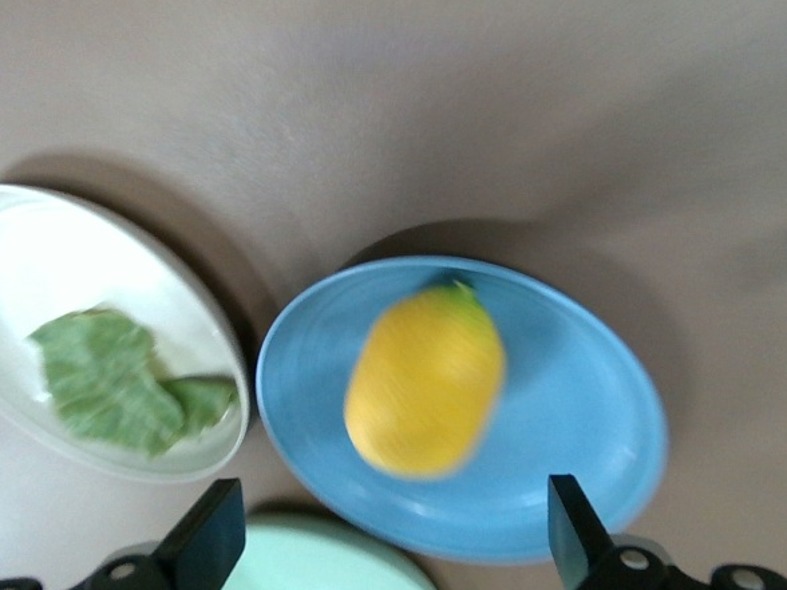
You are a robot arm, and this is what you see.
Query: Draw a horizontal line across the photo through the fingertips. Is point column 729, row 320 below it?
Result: No.
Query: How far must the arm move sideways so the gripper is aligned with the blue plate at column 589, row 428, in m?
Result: Right 0.090 m.
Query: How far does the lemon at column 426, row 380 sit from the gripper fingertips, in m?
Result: 0.042 m.
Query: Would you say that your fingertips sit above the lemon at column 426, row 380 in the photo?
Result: No.
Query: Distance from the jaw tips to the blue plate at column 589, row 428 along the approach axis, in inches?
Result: 3.6 in.
